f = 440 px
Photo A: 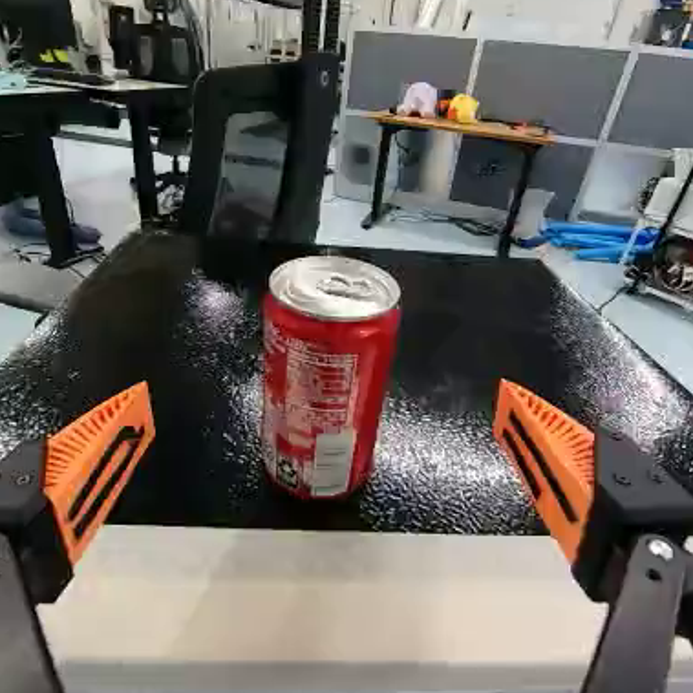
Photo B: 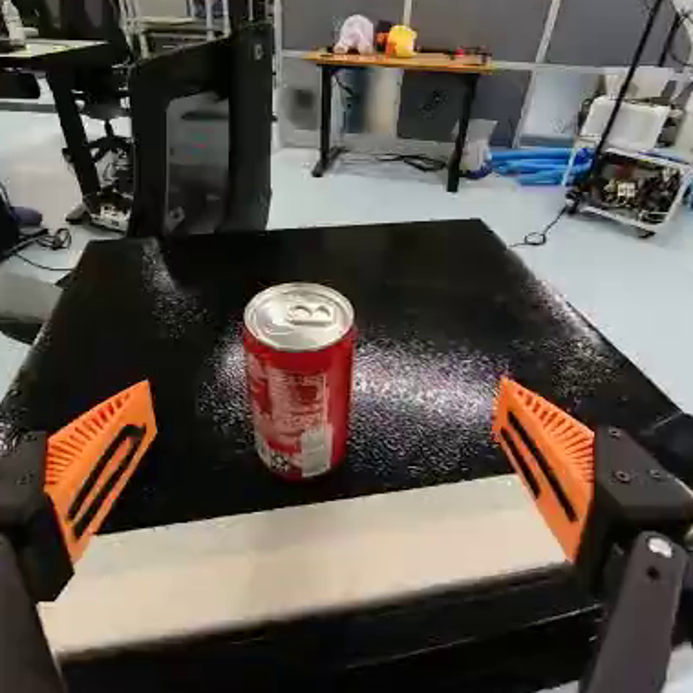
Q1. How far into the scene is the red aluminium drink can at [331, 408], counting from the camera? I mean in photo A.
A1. around 0.187m

